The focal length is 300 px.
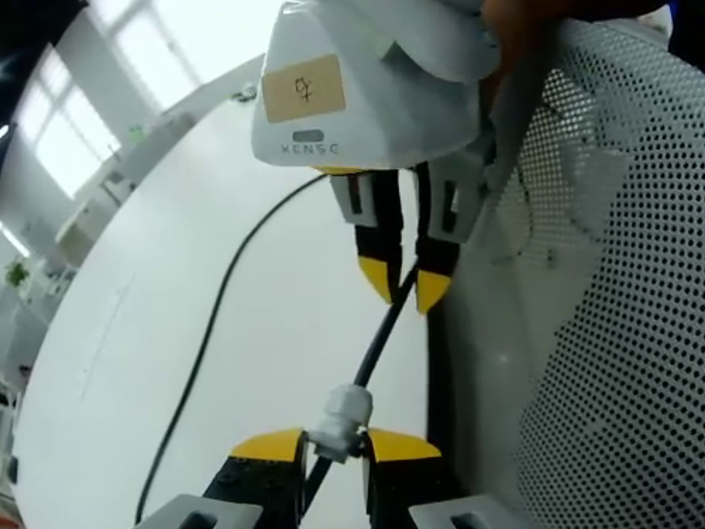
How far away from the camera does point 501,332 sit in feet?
0.737

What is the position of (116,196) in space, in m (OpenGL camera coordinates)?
(-2.583, 0.843, -2.492)

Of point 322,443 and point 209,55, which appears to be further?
point 209,55

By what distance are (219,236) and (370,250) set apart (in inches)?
14.51

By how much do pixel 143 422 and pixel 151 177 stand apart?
120.2 centimetres

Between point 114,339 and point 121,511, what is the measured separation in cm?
30.9

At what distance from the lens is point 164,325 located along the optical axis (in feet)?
1.199

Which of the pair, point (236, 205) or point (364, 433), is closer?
point (364, 433)

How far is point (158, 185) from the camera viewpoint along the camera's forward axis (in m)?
0.899

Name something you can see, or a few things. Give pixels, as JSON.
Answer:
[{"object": "white cable gland", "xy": [341, 418]}]

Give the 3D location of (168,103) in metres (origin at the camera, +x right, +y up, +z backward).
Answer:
(-1.693, 1.598, -2.145)

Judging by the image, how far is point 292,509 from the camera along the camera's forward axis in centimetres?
5.3

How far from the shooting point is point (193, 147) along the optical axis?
1.054m

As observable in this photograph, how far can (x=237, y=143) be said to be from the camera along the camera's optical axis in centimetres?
79.4

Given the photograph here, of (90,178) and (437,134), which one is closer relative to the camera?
(437,134)

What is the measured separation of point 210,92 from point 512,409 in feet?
9.509

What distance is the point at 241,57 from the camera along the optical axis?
1.938 m

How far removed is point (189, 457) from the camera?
22.0 cm
